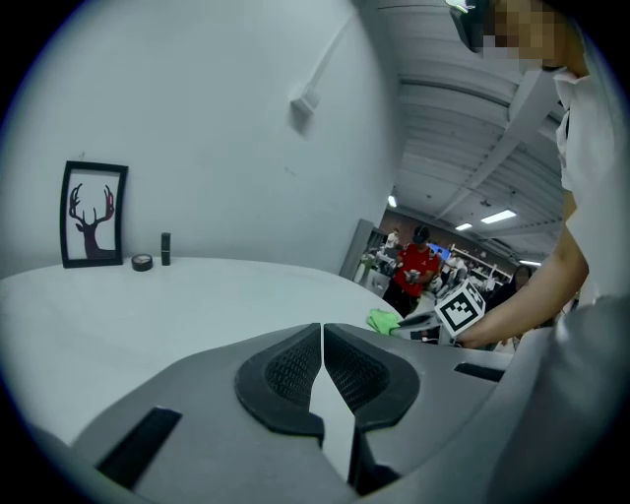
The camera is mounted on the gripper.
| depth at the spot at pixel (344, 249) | 1313 millimetres |
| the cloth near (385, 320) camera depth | 322 millimetres |
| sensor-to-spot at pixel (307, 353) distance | 86 millimetres |
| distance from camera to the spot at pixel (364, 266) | 1438 millimetres |
